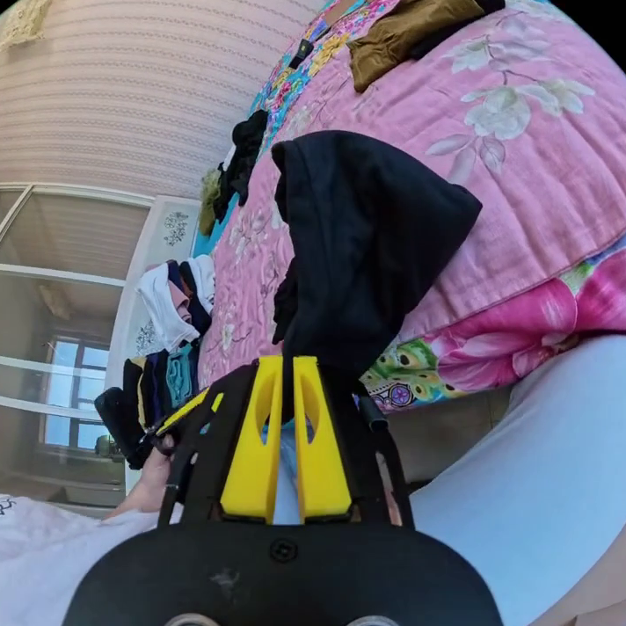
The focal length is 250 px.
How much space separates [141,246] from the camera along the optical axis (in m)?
1.525

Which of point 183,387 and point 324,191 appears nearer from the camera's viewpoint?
point 324,191

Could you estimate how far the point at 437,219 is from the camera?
0.501 ft

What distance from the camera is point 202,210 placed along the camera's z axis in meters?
1.389

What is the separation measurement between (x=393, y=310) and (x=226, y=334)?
58.5 cm

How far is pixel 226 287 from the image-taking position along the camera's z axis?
776 millimetres

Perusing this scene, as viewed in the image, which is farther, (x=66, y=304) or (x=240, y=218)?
(x=66, y=304)

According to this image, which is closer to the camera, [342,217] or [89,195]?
[342,217]

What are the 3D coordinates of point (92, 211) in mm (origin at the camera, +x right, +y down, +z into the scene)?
(-1842, -987, 1531)

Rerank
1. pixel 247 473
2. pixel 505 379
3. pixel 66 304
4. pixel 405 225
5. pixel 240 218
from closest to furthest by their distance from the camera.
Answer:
1. pixel 247 473
2. pixel 405 225
3. pixel 505 379
4. pixel 240 218
5. pixel 66 304

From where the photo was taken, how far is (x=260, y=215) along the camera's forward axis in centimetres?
65.6

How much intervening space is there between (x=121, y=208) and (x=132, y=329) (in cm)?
124.7

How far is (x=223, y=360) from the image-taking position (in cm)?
66.0

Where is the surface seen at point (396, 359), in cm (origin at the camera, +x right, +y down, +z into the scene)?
(8.7, 4.6, 24.7)

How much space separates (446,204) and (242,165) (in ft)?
3.280

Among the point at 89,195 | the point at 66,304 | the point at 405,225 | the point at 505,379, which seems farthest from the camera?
the point at 89,195

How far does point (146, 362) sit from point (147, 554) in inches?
40.75

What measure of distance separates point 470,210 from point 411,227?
4.7 cm

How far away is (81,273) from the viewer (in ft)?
4.056

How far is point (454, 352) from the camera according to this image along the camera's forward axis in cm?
20.4

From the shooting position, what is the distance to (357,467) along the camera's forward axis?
0.062 metres

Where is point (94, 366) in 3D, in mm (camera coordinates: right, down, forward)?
(-1367, 276, 1137)

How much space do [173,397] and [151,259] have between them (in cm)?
117.9
